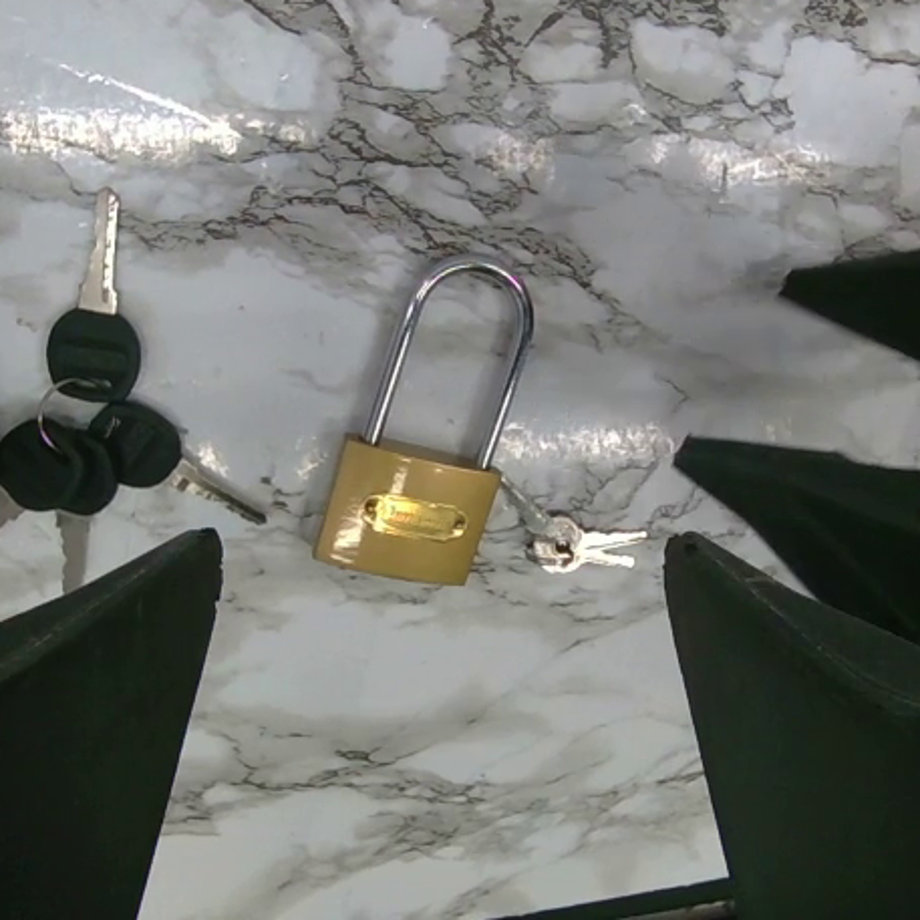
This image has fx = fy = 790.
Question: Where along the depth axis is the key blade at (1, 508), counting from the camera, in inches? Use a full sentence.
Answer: From where the picture was taken, the key blade at (1, 508) is about 9.9 in away.

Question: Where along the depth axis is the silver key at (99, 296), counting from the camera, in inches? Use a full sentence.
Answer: From where the picture was taken, the silver key at (99, 296) is about 9.4 in away.

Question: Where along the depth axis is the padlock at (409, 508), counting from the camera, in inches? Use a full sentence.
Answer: From where the picture was taken, the padlock at (409, 508) is about 10.6 in away.

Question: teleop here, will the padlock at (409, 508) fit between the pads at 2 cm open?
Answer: nope

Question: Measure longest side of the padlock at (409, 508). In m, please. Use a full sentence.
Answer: The maximum extent of the padlock at (409, 508) is roughly 0.113 m.

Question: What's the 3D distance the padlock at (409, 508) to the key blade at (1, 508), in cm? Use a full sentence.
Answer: The real-world distance between the padlock at (409, 508) and the key blade at (1, 508) is approximately 13.1 cm.

